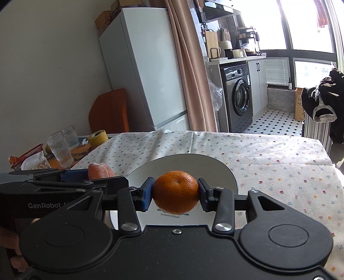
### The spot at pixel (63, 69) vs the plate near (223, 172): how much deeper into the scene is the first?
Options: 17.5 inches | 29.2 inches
29.2 inches

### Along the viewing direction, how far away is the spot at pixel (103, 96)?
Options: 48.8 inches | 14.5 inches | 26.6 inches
48.8 inches

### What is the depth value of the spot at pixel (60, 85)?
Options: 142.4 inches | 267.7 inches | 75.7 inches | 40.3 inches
40.3 inches

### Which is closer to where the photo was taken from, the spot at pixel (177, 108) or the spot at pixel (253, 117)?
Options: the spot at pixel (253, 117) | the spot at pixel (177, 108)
the spot at pixel (177, 108)

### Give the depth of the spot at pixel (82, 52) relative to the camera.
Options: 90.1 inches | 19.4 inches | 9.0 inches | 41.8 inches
41.8 inches

